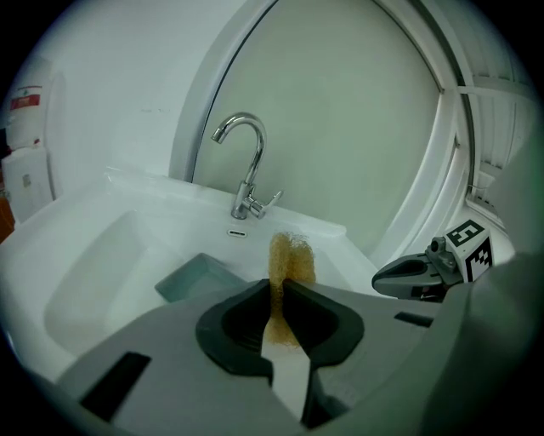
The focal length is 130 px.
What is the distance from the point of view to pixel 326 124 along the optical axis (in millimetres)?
492

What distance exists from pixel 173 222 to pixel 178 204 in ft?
0.174

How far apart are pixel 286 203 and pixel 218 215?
36.9 cm

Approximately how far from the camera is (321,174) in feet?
1.990

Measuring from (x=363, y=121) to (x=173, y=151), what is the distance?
34.02 inches

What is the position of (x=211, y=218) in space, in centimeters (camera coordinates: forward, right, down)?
(32.0, -16.3, 0.3)

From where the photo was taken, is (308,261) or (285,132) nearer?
(308,261)

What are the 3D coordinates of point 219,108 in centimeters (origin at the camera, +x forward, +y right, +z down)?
(38.0, -20.2, -41.2)

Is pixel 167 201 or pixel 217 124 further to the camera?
pixel 217 124

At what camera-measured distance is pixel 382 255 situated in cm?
107.6

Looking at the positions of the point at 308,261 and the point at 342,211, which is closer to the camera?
the point at 308,261

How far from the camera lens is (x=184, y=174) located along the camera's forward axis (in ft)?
1.402

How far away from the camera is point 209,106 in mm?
363

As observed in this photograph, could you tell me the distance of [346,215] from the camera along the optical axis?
2.532ft

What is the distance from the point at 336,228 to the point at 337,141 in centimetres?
42.7

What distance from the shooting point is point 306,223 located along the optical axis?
1.646 feet

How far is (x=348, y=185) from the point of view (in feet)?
2.199

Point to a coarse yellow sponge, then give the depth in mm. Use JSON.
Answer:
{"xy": [291, 258], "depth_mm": 110}
